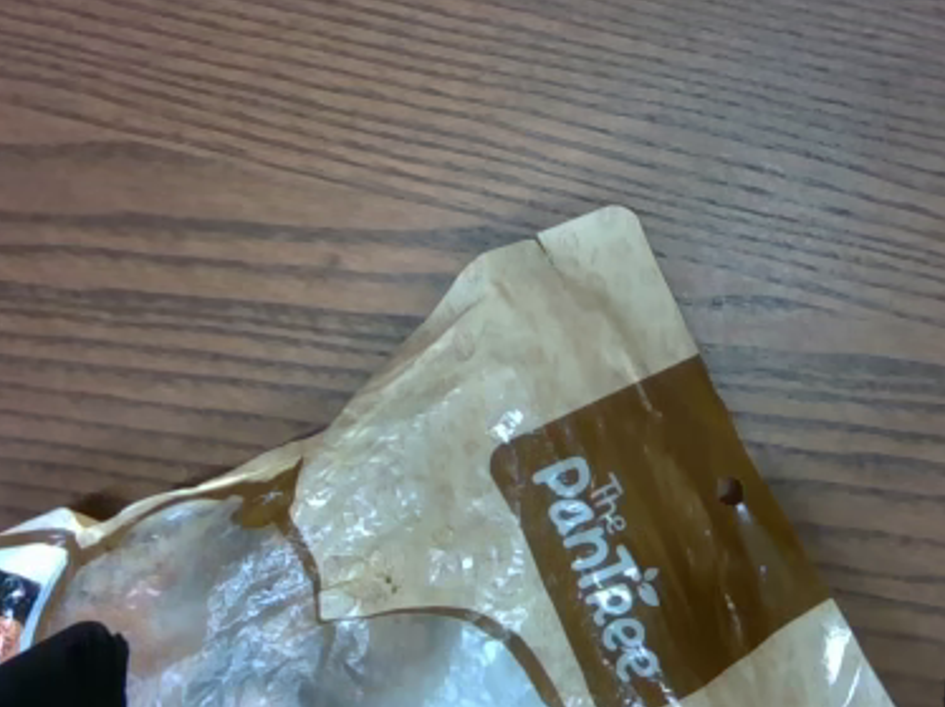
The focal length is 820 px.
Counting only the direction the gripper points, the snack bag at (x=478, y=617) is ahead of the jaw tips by 8.1 cm.
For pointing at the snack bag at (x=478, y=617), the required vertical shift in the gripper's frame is down.
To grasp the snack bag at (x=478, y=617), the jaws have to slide left.
